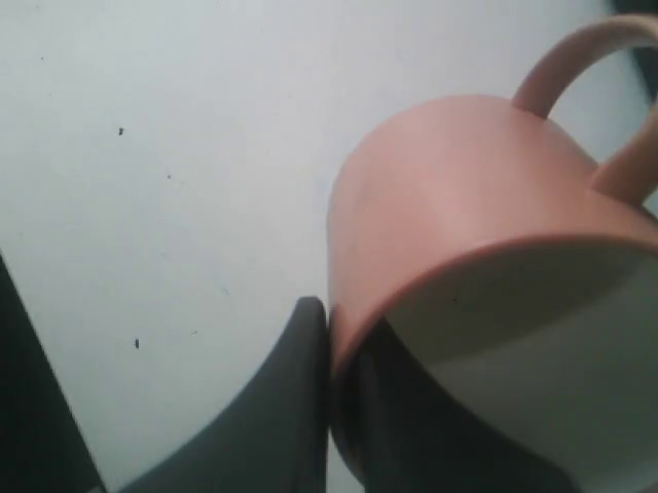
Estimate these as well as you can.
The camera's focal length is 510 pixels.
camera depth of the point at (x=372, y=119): 23.1 cm
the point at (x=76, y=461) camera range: 24.9 cm
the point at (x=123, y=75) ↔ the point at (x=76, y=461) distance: 18.8 cm
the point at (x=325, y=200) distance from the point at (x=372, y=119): 4.3 cm
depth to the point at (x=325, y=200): 23.5 cm
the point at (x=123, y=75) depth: 23.9 cm
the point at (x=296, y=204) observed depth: 23.6 cm
